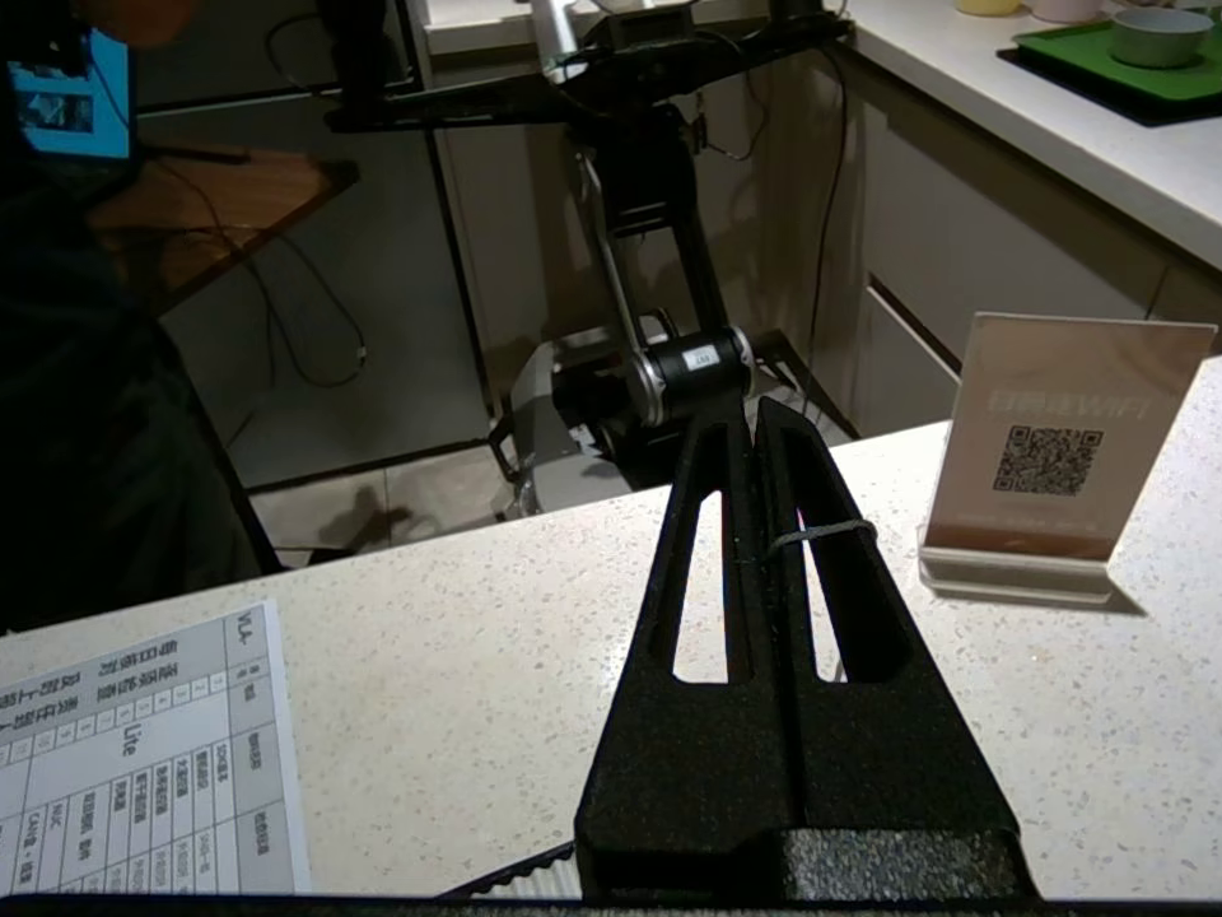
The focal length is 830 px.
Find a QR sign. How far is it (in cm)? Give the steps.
Pixel: (1049, 456)
Edges: (1001, 458), (1093, 464)
Size in pixels = √((1093 − 1001)² + (464 − 458)²) = 92 px
Physical size ≈ 4.4 cm
Distance from the camera = focal length × physical size ÷ size in pixels = 830 × 4.4 ÷ 92 = 39.7 cm
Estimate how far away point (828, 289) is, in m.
1.638
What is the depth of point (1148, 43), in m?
1.002
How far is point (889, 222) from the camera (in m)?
1.365
